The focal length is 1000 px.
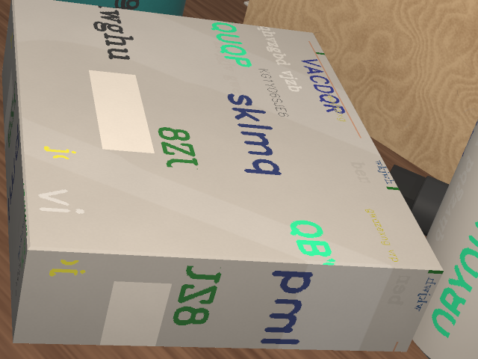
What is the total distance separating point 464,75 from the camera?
44.6 cm

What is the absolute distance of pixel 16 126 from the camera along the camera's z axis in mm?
365

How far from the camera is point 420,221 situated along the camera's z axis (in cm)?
42.5

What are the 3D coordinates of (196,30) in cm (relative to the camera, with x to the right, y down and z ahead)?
(-1.9, -6.7, 44.8)

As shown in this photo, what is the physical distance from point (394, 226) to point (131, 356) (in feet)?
0.340

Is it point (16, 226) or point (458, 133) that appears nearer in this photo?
point (16, 226)

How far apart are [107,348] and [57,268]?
0.039 metres

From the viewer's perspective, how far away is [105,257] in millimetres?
310

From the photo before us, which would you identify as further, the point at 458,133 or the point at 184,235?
the point at 458,133

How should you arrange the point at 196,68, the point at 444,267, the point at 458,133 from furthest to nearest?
the point at 458,133 → the point at 196,68 → the point at 444,267

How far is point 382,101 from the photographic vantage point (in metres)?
0.479

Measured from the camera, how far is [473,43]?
17.26 inches

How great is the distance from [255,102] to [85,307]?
0.415ft

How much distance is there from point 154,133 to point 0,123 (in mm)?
89

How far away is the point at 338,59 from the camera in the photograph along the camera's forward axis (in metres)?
0.488

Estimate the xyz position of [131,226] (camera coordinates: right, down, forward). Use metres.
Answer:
(-0.034, 0.015, 0.321)

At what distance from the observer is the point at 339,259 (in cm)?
33.4
